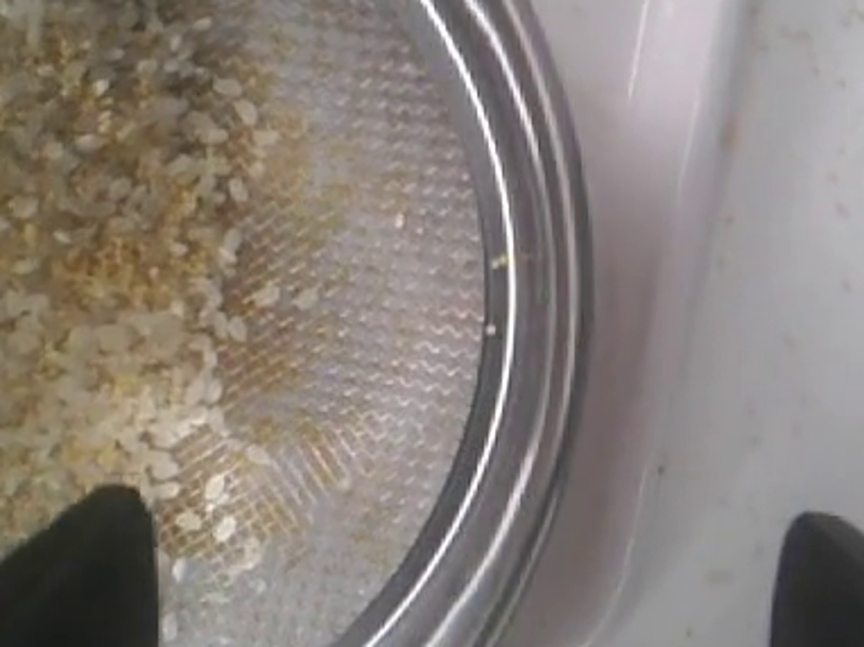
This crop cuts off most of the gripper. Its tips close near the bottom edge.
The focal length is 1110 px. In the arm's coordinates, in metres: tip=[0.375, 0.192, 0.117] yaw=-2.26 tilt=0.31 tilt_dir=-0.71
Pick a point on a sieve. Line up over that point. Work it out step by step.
Sieve: pixel (405, 394)
Where the gripper would land: (465, 472)
Error right in the image ≈ -0.012 m
Error up in the image ≈ 0.015 m
Image right, in the arm's axes = (cos(yaw), sin(yaw)) = (cos(-2.26), sin(-2.26)) = (-0.636, -0.772)
Image up, in the arm's axes = (-sin(yaw), cos(yaw)) = (0.772, -0.636)
Move = error right · image right + error up · image up = -0.012 · (-0.636, -0.772) + 0.015 · (0.772, -0.636) = (0.019, 0.000) m
Target = tip + move = (0.375, 0.192) + (0.019, 0.000) = (0.394, 0.192) m
Distance to move = √(0.019² + 0.000²) = 0.019 m
Lined up to begin with (within 0.02 m)? 0.019 < 0.02, so yes
